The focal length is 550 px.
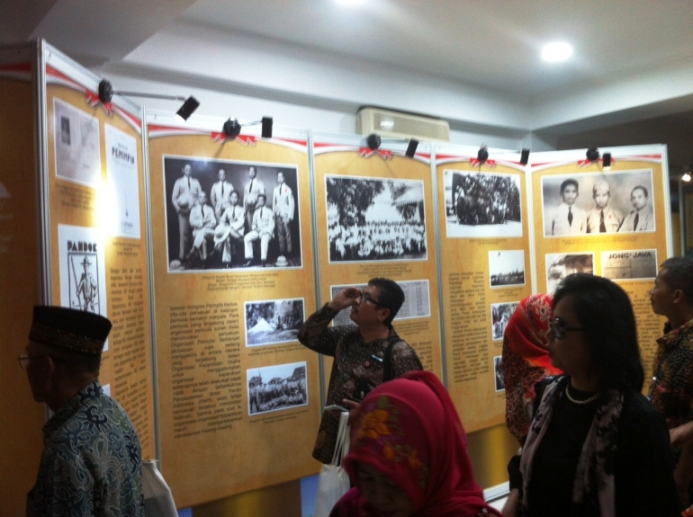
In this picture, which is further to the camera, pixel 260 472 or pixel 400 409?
pixel 260 472

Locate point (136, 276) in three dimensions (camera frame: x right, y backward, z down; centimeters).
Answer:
(-109, -289, 9)

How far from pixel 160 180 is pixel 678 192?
24.6 feet

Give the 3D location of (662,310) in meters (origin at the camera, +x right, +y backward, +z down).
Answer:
(1.47, -2.58, 0.24)

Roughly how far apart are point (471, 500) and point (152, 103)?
336cm

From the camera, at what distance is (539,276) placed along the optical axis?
16.2 feet

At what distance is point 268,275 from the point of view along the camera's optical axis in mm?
3514

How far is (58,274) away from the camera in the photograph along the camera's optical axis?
7.11 ft

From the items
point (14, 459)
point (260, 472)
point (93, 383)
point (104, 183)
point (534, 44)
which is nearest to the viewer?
point (93, 383)

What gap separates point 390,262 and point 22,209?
8.29 ft

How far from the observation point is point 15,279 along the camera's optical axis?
2123 millimetres

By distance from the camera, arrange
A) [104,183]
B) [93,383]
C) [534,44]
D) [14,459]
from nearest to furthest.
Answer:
[93,383] < [14,459] < [104,183] < [534,44]

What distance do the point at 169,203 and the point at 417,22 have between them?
2174 millimetres

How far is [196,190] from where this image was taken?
3.30 m

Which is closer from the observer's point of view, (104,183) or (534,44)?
(104,183)

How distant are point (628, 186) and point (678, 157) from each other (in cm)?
360

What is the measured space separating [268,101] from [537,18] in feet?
6.77

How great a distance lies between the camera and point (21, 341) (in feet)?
6.97

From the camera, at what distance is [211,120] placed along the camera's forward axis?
3.37 meters

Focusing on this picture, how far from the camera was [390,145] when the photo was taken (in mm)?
4184

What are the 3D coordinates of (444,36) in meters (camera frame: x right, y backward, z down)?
(0.74, -4.21, -1.69)

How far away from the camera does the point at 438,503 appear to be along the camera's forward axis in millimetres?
1276

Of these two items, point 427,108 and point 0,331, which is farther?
point 427,108
